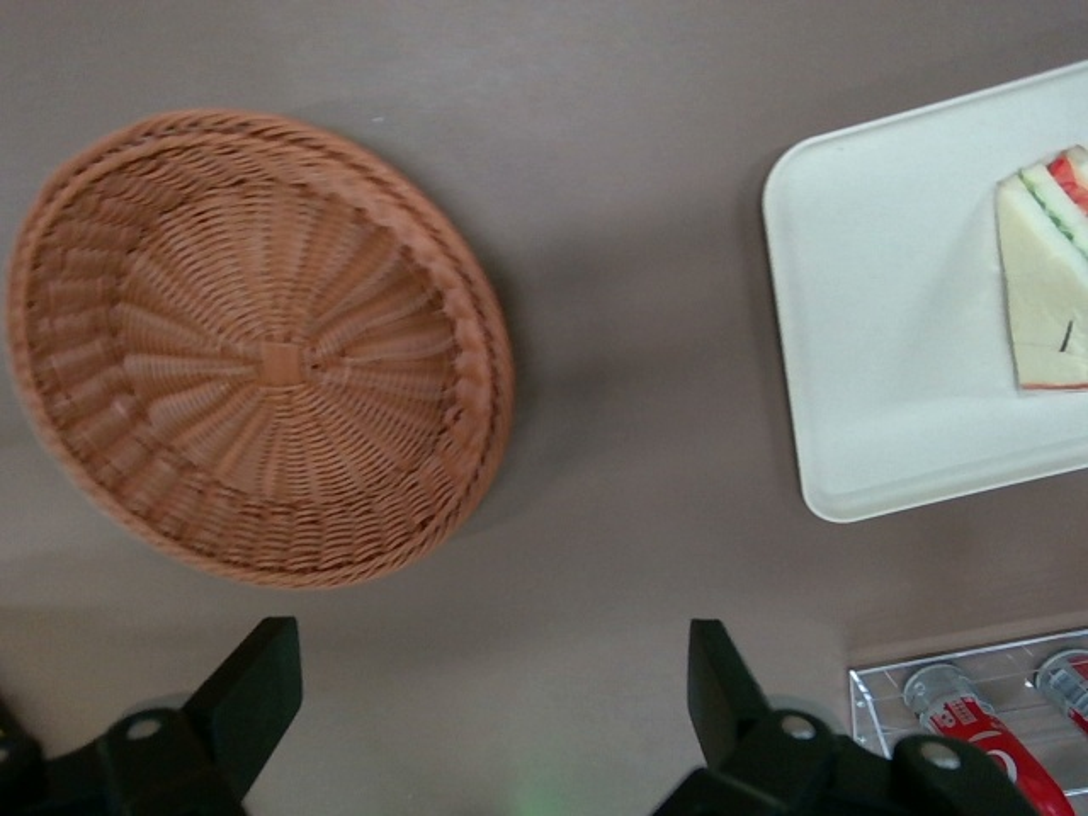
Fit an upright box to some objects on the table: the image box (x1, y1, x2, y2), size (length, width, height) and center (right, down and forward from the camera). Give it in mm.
- brown wicker basket: [8, 110, 513, 586], [282, 278, 59], [-162, -24, 408] mm

